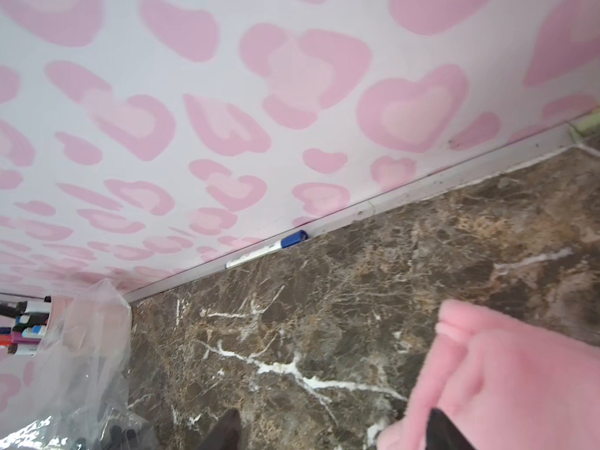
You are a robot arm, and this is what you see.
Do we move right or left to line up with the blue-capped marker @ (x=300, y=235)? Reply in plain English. My answer: left.
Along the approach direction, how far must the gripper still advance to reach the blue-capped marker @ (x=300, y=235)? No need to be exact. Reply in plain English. 10 inches or so.
